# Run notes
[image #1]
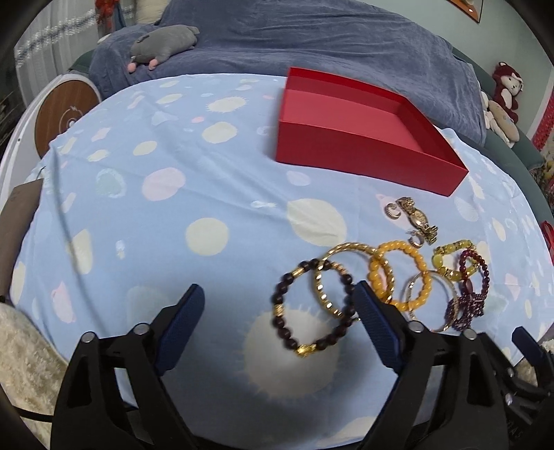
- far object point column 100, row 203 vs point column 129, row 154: point column 129, row 154
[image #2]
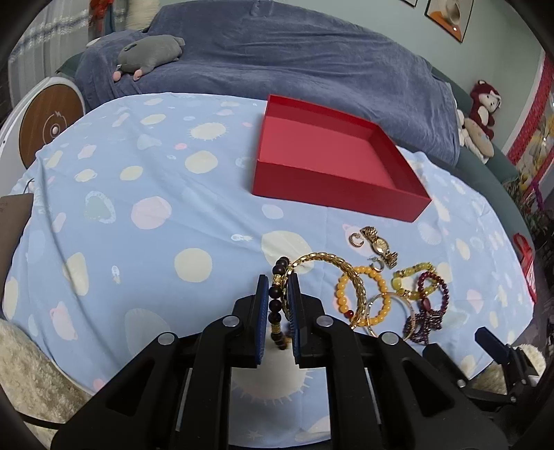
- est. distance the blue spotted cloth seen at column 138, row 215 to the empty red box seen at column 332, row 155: 30.2 centimetres
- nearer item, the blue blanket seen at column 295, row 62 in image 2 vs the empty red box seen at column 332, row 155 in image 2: the empty red box
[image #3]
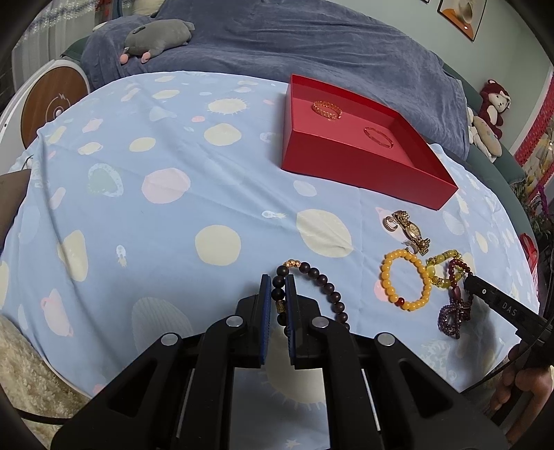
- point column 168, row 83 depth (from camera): 33.4 centimetres
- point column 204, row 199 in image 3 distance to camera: 17.2 centimetres
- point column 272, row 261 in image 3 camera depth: 15.3 centimetres
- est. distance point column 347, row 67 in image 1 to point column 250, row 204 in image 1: 97.3 centimetres
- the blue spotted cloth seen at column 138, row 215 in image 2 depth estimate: 19.2 centimetres
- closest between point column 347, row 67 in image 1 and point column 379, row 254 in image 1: point column 379, row 254 in image 1
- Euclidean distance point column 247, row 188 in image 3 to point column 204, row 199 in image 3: 4.1 centimetres
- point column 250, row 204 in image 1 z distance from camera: 17.7 centimetres
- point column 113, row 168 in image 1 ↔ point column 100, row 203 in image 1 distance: 5.7 centimetres
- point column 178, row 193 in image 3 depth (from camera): 17.1 centimetres
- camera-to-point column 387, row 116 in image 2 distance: 86.3 centimetres
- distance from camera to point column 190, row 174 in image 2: 24.4 centimetres
